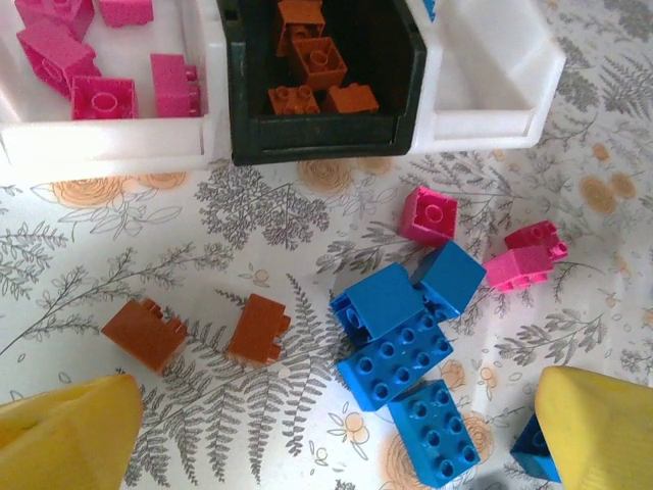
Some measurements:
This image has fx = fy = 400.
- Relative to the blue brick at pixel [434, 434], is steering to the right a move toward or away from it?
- Toward.
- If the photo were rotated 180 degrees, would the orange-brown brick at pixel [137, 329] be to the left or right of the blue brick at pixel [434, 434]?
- Right.
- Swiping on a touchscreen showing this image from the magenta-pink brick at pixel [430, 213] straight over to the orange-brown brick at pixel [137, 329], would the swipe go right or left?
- Left.
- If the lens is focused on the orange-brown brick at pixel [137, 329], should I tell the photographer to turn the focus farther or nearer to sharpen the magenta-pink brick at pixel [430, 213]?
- Farther.
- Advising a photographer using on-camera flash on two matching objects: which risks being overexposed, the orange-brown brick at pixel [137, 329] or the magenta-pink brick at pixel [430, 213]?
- The orange-brown brick.
